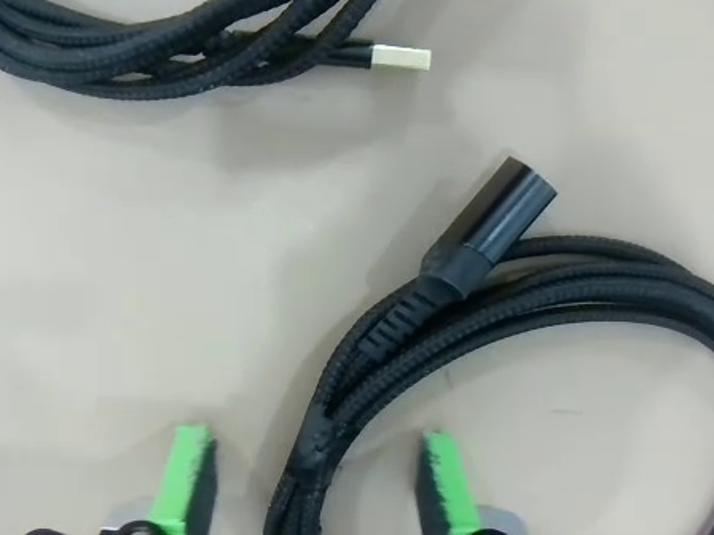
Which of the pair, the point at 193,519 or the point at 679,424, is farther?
the point at 679,424

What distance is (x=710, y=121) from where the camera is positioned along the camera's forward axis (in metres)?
0.13

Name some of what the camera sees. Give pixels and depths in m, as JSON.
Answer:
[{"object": "coil", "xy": [620, 266], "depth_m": 0.130}]

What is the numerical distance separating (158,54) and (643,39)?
0.12 m

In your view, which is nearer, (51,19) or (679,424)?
(51,19)

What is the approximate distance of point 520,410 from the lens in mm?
148

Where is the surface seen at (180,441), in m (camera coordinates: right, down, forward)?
(-0.043, 0.042, 0.132)

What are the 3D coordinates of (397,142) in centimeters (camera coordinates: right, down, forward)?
(0.9, -2.9, 13.2)

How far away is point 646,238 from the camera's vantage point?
0.14 m

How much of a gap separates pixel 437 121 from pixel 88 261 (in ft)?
0.30

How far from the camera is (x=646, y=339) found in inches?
5.68

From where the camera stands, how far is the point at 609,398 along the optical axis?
148 millimetres

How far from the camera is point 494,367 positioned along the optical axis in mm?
145

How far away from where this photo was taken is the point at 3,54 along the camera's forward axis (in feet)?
0.37

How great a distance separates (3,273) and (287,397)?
0.08 meters

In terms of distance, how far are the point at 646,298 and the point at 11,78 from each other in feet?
0.56

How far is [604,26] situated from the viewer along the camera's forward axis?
0.13 m
